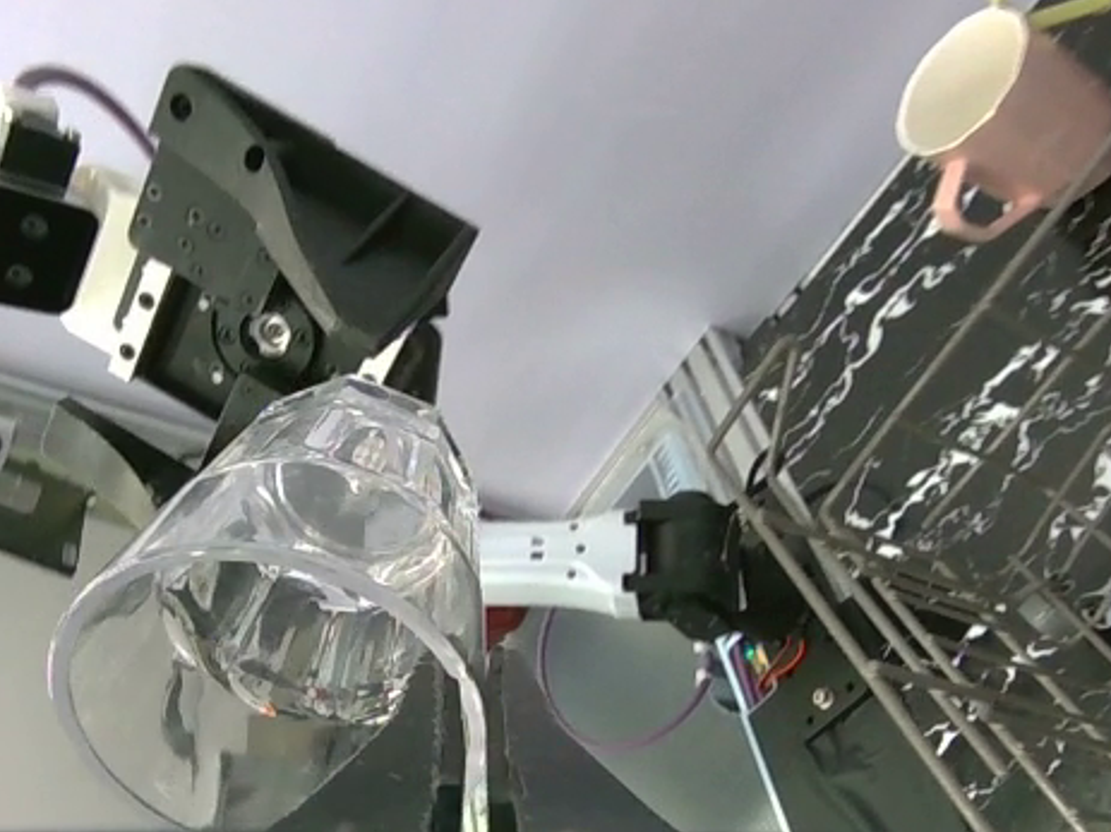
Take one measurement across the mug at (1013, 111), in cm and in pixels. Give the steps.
Physical span: about 10.0 cm
Edges: (922, 157), (1091, 72)
Span in pixels = sqrt((1091 - 922)^2 + (157 - 72)^2) = 189 px
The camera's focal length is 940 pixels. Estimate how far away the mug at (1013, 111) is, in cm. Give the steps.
Distance = focal length * physical span / span in pixels = 940 * 10.0 / 189 = 49.7 cm
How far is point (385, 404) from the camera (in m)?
0.183
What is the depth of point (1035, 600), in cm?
53.1
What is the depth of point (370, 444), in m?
0.159
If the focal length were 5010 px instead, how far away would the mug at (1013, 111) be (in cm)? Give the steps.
Distance = focal length * physical span / span in pixels = 5010 * 10.0 / 189 = 265.1 cm
